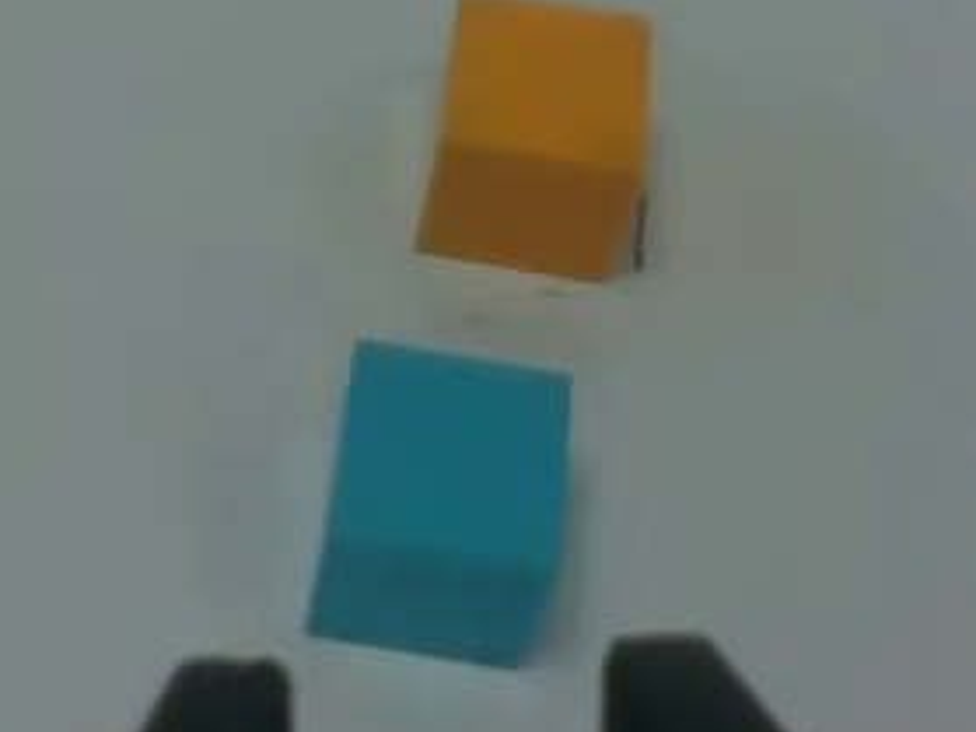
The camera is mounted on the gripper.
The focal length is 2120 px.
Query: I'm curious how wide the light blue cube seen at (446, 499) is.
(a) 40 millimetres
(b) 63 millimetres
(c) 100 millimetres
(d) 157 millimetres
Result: (a)
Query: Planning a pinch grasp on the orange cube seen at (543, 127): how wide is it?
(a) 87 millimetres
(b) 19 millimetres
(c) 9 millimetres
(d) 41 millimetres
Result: (d)
